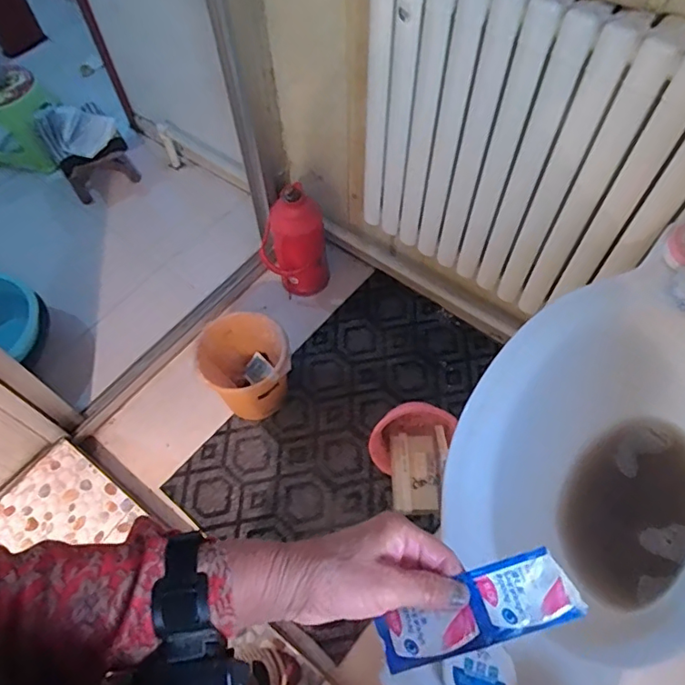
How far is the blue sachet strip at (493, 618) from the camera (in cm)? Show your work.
Edge pixels: (381, 641), (571, 581)
Physical span ≈ 13.6 cm
Apparent span = √((571 − 381)² + (641 − 581)²) = 199 px
Focal length ≈ 530 px
Distance from the camera = focal length × physical span ÷ apparent span = 530 × 13.6 ÷ 199 = 36.2 cm
